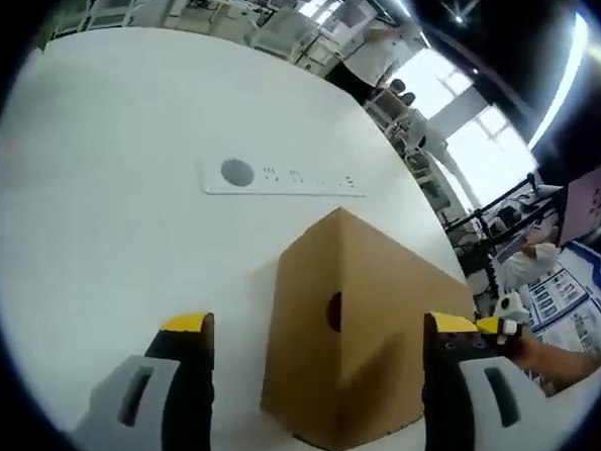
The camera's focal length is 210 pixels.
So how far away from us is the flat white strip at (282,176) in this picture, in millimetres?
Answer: That's 284mm.
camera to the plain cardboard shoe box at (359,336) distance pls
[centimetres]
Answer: The depth is 10.1cm.
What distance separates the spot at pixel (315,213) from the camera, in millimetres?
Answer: Around 286mm.
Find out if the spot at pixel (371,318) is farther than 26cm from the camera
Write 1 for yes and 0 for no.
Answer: 0
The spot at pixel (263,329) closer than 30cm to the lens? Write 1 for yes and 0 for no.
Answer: 1
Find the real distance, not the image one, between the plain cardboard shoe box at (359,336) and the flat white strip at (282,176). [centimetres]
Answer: It comes to 22.9cm.
